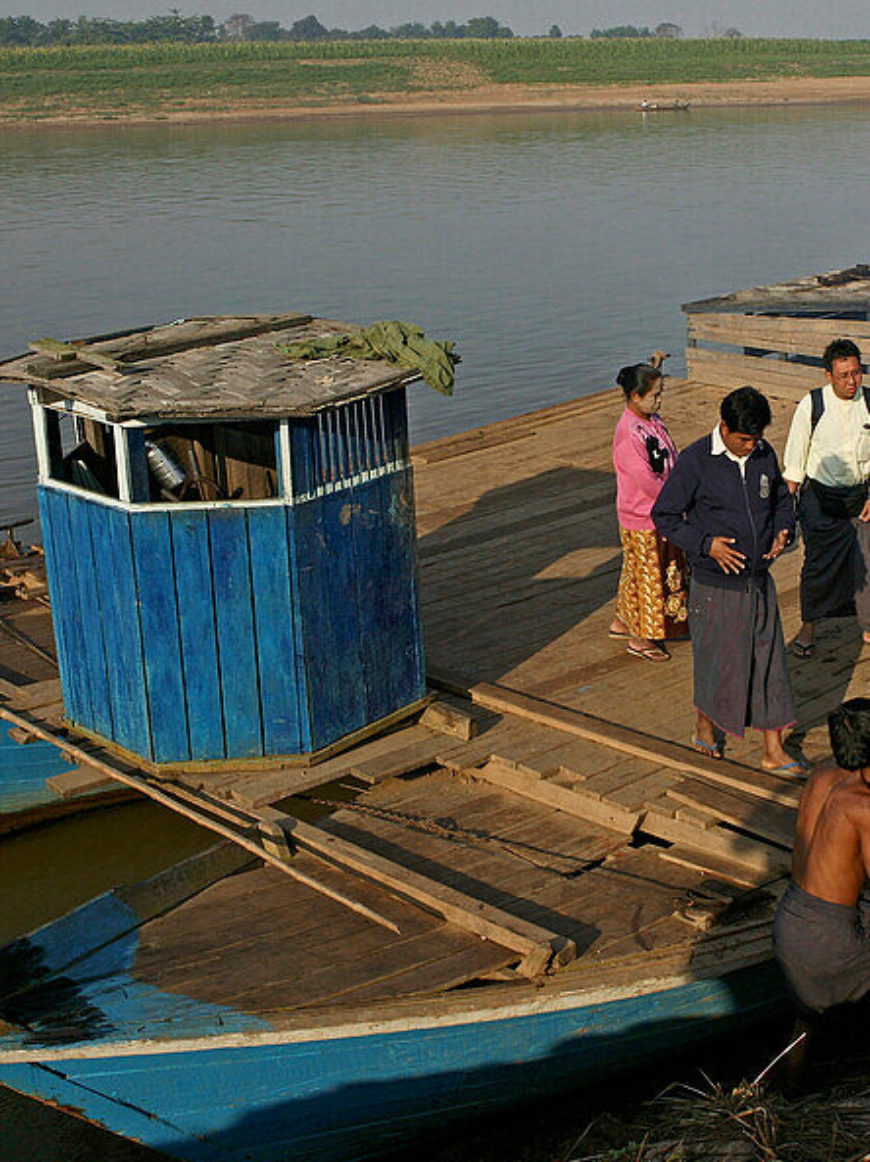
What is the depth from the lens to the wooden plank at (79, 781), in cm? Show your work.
Opposite edges: (45, 781), (124, 787)
Real span parallel to the image plane ≈ 34.5 cm
Span in the image = √((124 − 45)² + (787 − 781)²) = 79 px
Focal length ≈ 1370 px
Distance from the camera = focal length × real span ÷ span in the image = 1370 × 34.5 ÷ 79 = 598.3 cm
